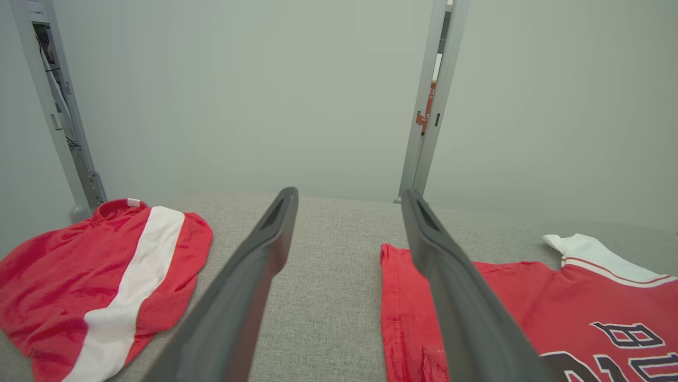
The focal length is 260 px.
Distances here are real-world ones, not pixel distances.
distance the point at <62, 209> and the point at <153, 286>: approximately 21.7 in
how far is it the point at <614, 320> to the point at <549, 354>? approximately 4.0 in
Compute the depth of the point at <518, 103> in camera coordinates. approximately 26.3 in
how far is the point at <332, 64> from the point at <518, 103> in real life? approximately 19.6 in
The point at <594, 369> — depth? approximately 8.2 in
